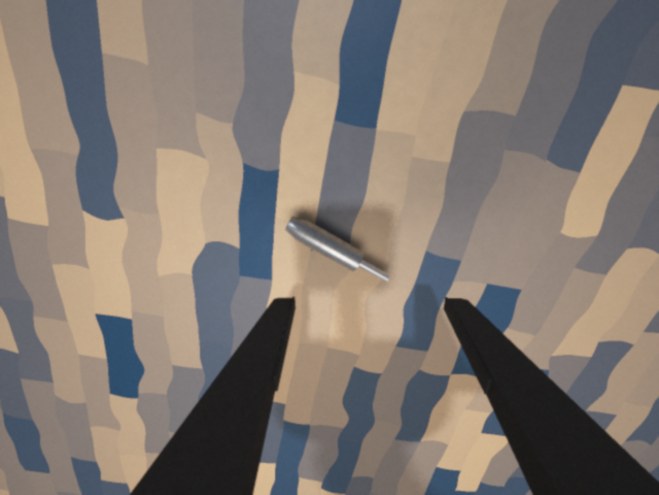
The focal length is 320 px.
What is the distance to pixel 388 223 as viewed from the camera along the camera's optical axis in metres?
0.15

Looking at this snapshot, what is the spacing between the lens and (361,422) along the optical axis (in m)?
0.21

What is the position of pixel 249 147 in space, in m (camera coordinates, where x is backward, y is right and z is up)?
(-0.140, -0.035, 0.043)

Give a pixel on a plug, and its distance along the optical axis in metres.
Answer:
(331, 246), 0.147 metres

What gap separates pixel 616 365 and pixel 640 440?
75mm

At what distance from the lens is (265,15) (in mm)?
120

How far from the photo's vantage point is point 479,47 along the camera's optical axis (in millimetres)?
123

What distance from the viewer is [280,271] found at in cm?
16.5

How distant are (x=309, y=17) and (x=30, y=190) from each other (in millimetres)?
148

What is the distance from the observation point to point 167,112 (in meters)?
0.14

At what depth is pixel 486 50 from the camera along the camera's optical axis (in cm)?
12.3

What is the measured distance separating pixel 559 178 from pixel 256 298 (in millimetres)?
155

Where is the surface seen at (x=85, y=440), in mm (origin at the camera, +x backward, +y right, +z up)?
(-225, -170, -135)

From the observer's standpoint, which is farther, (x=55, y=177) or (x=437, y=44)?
(x=55, y=177)

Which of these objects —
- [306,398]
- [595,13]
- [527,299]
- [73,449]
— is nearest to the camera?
[595,13]

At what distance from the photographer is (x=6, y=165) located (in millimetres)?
146

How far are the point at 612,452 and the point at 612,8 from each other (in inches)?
5.71

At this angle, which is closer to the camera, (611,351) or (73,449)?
(611,351)
